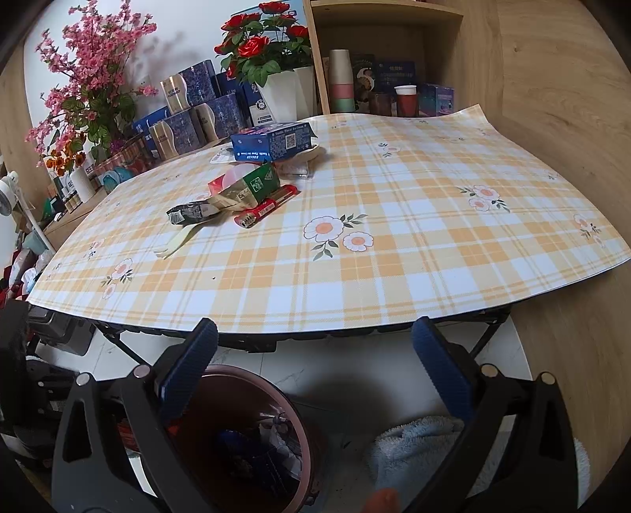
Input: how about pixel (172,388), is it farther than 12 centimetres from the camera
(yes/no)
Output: no
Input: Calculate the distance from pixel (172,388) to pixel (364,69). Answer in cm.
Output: about 88.4 centimetres
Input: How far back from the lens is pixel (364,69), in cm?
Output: about 62.4 centimetres
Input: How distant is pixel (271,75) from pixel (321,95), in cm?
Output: about 14.3 centimetres
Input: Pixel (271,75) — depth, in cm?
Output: about 49.4 centimetres
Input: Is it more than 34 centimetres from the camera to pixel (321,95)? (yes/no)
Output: yes
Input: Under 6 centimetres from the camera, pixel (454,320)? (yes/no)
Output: no
